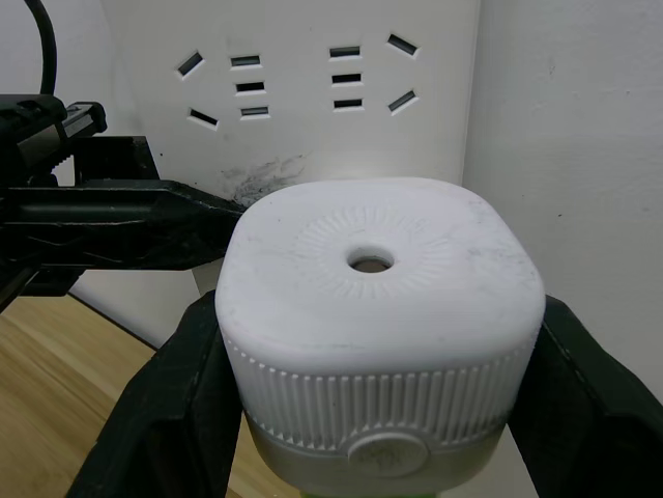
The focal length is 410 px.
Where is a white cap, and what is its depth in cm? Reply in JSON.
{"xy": [378, 376], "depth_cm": 5.9}
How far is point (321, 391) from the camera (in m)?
0.061
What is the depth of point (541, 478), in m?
0.073
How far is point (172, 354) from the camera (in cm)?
6.8
